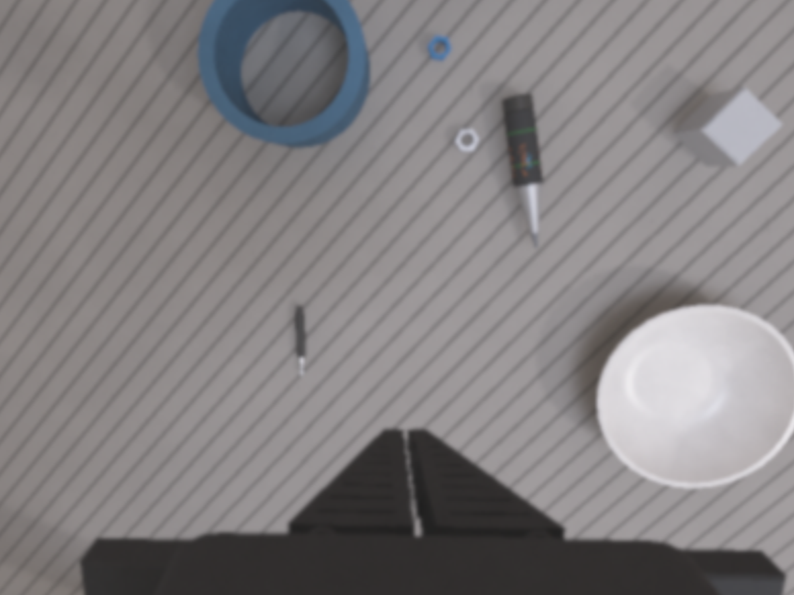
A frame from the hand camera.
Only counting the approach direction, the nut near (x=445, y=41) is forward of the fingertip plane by 0.200 m.
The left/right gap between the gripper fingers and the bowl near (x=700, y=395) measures 0.214 m right.
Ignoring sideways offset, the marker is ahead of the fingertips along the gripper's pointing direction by 0.184 m.
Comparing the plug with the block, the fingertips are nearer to the plug.
